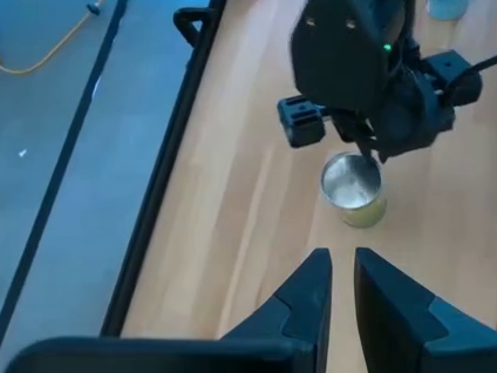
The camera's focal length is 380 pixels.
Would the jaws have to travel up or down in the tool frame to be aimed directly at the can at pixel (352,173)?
down

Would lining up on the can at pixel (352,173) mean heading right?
yep

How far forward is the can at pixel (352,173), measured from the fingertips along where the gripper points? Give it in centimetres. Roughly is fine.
roughly 30 cm

